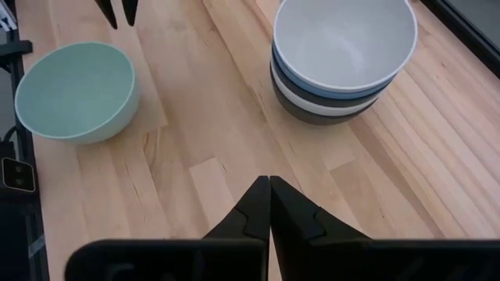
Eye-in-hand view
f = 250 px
estimated width of the pale mint green bowl near (76, 101): 15.1 cm
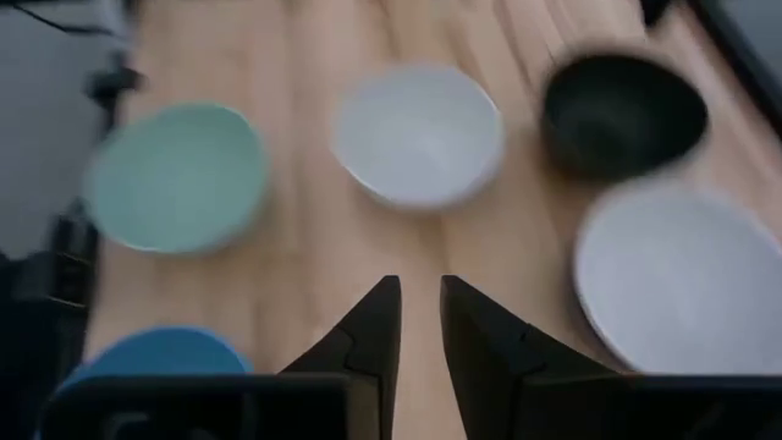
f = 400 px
estimated width of the white bowl near (419, 139): 14.7 cm
